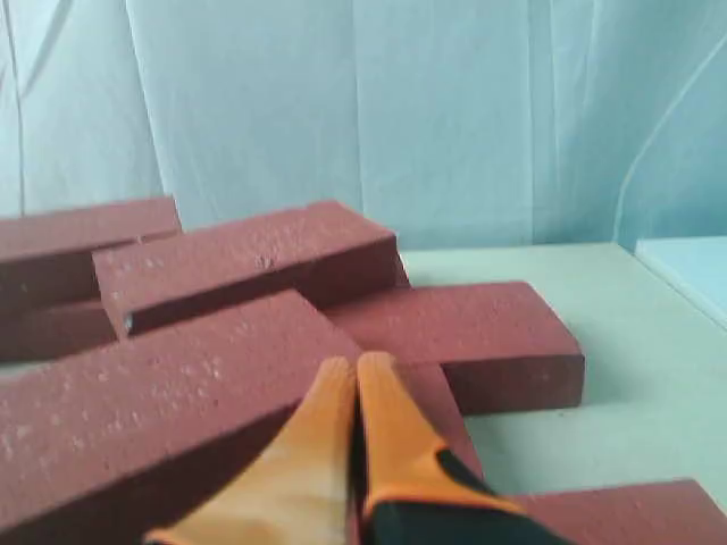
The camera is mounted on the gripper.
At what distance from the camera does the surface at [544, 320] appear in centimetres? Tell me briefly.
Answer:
Along the camera's viewing axis, the surface at [544, 320] is 45.8 centimeters out.
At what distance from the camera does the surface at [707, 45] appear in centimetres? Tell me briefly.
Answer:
Along the camera's viewing axis, the surface at [707, 45] is 63.8 centimeters out.
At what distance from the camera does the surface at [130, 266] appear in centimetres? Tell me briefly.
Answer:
Along the camera's viewing axis, the surface at [130, 266] is 45.8 centimeters out.
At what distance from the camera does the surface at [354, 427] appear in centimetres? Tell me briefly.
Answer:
Along the camera's viewing axis, the surface at [354, 427] is 9.9 centimeters out.
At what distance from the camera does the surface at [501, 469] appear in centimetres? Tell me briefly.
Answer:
Along the camera's viewing axis, the surface at [501, 469] is 38.2 centimeters out.
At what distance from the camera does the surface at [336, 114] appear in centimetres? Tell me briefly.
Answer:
Along the camera's viewing axis, the surface at [336, 114] is 66.9 centimeters out.
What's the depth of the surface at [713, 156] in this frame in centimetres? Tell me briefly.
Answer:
The range from the camera to the surface at [713, 156] is 69.5 centimeters.
